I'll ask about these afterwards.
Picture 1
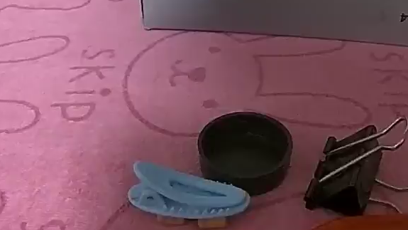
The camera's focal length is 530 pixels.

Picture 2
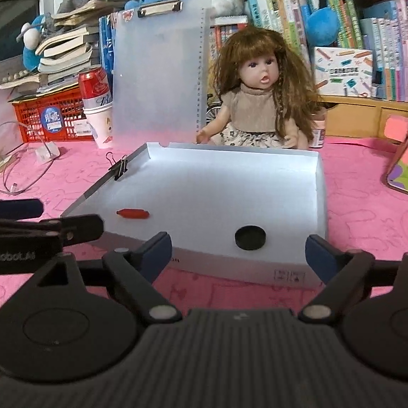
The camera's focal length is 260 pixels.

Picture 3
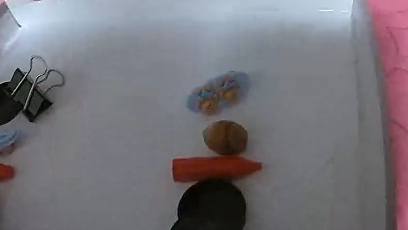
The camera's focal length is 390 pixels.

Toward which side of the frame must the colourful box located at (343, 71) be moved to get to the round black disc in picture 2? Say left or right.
left

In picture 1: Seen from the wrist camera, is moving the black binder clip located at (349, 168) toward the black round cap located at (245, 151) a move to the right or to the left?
left

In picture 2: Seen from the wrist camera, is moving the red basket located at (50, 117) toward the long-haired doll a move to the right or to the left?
right

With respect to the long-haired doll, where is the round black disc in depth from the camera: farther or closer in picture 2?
closer

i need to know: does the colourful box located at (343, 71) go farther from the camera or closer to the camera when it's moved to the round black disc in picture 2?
closer

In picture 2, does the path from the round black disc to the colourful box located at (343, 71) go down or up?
up

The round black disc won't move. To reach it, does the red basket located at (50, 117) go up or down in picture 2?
down

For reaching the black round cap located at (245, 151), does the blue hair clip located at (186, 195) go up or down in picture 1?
up

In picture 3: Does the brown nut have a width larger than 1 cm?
yep

